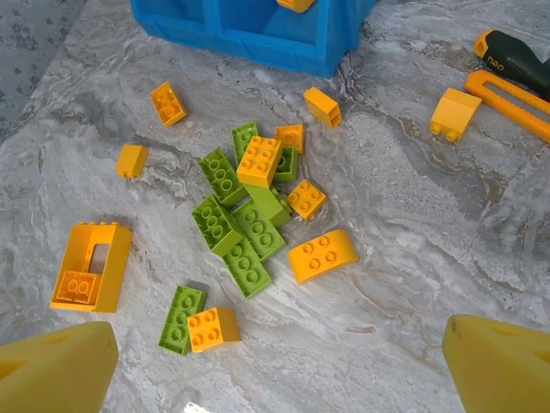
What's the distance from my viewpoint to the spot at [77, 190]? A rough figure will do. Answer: The depth of the spot at [77, 190] is 47 cm.
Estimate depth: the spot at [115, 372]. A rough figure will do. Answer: The camera is separated from the spot at [115, 372] by 36 cm.
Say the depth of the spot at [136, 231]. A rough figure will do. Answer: From the lens, the spot at [136, 231] is about 41 cm away.
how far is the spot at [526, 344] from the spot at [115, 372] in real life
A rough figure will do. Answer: The Euclidean distance from the spot at [115, 372] to the spot at [526, 344] measures 39 cm.
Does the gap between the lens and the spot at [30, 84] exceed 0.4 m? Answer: yes
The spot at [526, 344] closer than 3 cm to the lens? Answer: no
